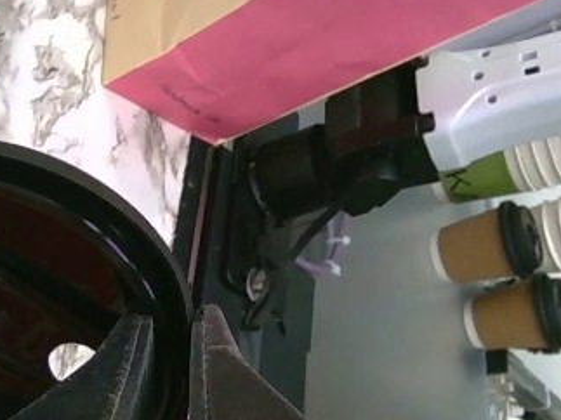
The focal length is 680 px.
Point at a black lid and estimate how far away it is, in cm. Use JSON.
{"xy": [521, 240], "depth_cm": 71.5}
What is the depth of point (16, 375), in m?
0.167
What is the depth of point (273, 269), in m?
0.515
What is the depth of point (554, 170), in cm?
73.4
